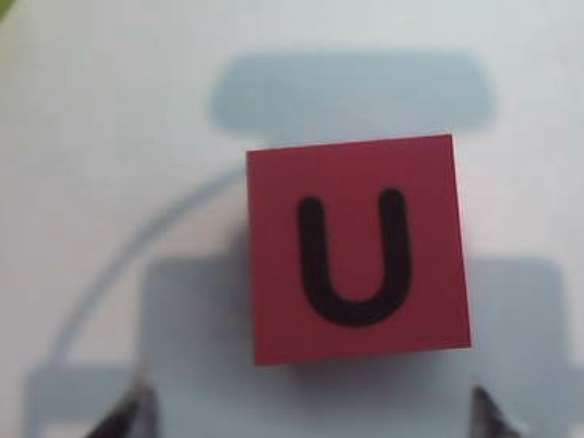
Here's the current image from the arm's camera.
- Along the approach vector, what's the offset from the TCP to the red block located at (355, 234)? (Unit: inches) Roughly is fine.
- 3 in
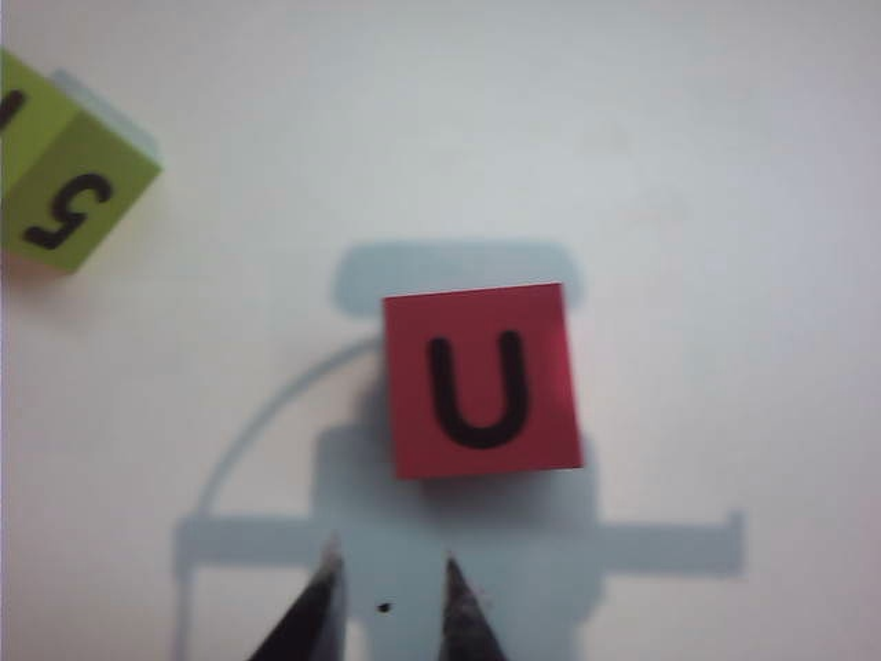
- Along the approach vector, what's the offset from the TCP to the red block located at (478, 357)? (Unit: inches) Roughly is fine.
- 3 in
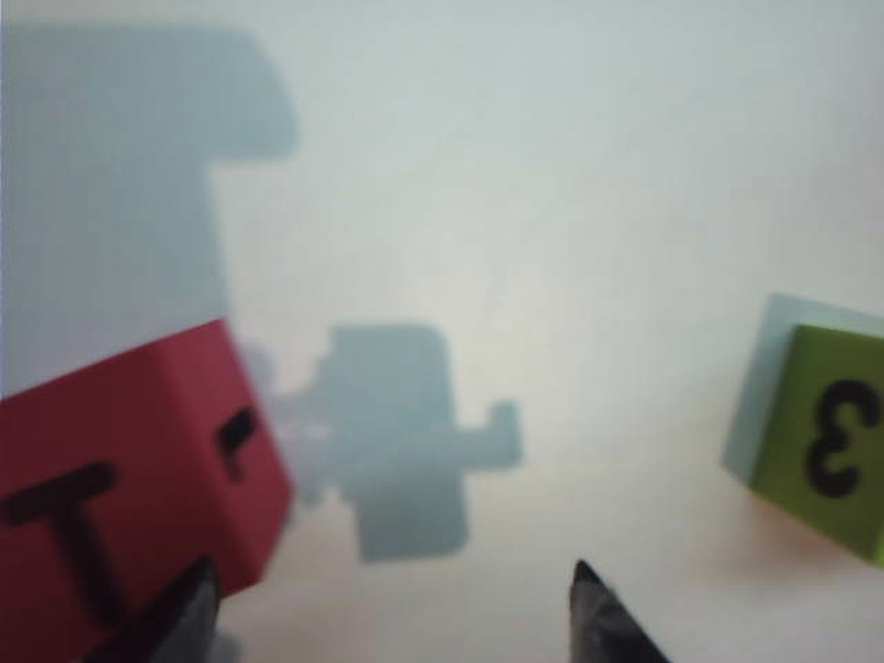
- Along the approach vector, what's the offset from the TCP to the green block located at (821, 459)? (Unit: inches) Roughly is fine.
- 3 in
